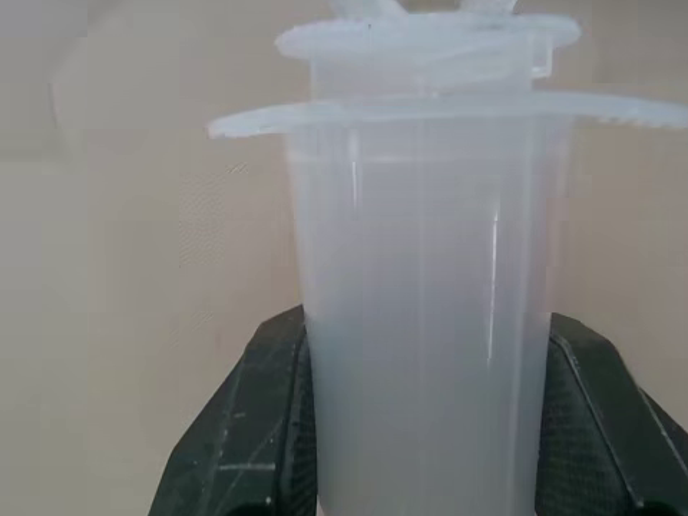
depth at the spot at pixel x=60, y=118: 4.2 in
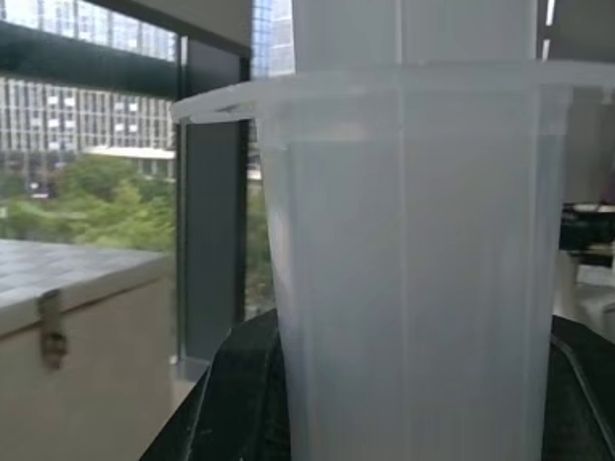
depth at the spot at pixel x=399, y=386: 2.8 in
